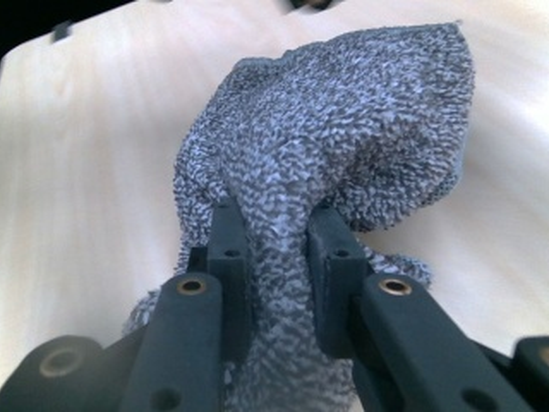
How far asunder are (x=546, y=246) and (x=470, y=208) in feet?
0.103

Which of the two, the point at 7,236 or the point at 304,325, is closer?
the point at 304,325

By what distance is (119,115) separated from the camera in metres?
0.284

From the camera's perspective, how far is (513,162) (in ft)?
0.647

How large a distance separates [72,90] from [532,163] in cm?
34.7

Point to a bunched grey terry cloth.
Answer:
(338, 129)

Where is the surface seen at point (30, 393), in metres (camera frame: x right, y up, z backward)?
(-0.032, -0.025, -0.046)

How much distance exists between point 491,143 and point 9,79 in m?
0.436

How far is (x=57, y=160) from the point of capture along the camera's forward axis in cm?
25.9

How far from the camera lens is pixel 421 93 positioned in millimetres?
92

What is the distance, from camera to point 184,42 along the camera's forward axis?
0.349 meters

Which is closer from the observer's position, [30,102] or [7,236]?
[7,236]

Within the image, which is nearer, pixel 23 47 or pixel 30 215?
pixel 30 215

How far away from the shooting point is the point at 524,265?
162mm

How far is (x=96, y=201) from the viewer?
0.736 ft

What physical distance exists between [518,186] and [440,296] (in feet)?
0.238

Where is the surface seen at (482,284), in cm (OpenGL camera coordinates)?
(8.4, -3.2, -15.9)

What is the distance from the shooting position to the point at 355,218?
10.3 centimetres
